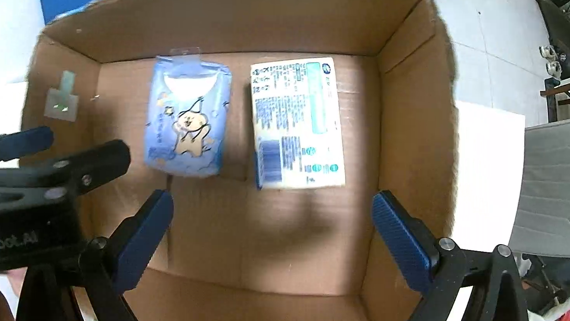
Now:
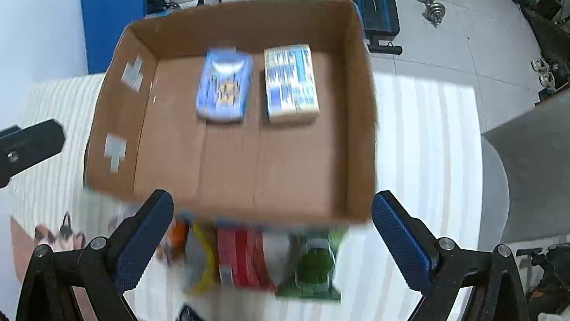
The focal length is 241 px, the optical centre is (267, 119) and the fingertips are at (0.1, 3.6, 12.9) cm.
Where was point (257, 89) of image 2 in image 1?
[240, 122]
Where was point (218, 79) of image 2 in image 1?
[176, 109]
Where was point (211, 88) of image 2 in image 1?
[165, 124]
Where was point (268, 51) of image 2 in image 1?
[257, 67]
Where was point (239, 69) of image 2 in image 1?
[209, 91]
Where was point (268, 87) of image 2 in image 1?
[258, 137]
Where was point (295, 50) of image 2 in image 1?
[307, 66]
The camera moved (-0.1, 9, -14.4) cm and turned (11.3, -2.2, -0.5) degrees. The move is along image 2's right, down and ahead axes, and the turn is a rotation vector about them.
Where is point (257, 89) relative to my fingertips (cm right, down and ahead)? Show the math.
Same point in image 1: (240, 122)
Lens distortion: small
Corrected for the turn = (240, 122) rotated by (-11.3, 2.2, 0.5) degrees = (249, 170)
Shift in y = 170 - 89 = 81 px
Pixels from centre = 170 - 119 = 51 px
Depth = (focal length · move down - pixels from centre · move ahead) / shift = (241 · 9 - 51 · (-14.4)) / 81 = (2169 - (-734.4)) / 81 = 2903.4 / 81 = 35.8 cm
Right of the camera = (x - centre x) · depth / focal length = (257 - 267) · 35.8 / 241 = -1.5 cm
Down from the camera = (y - centre y) · depth / focal length = (89 - 119) · 35.8 / 241 = -4.5 cm
From the fingertips = (right, down, depth) - fingertips = (-1.5, -4.5, 35.8) - (0.1, 3.6, 12.9) = (-1.6, -8.1, 22.9) cm
Between the fingers? no
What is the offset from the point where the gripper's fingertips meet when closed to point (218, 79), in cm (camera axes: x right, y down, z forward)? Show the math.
Same point in image 1: (176, 109)
Lens distortion: small
Corrected for the turn = (176, 109) rotated by (-11.3, 2.2, 0.5) degrees = (185, 156)
Shift in y = 156 - 79 = 77 px
Pixels from centre = 156 - 119 = 37 px
Depth = (focal length · move down - pixels from centre · move ahead) / shift = (241 · 9 - 37 · (-14.4)) / 77 = (2169 - (-532.8)) / 77 = 2701.8 / 77 = 35.1 cm
Right of the camera ≈ -7.3 cm
Down from the camera ≈ -6.0 cm
From the fingertips = (right, down, depth) - fingertips = (-7.3, -6.0, 35.1) - (0.1, 3.6, 12.9) = (-7.4, -9.6, 22.2) cm
Between the fingers? no
